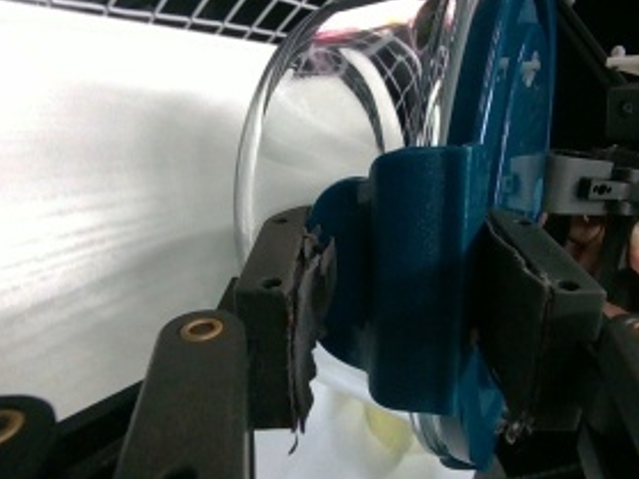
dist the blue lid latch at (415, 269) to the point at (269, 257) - 2.8 cm
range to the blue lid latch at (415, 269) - 9.2 cm
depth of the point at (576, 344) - 7.2 cm
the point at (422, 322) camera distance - 9.5 cm
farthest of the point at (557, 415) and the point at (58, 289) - the point at (58, 289)
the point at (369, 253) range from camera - 10.0 cm
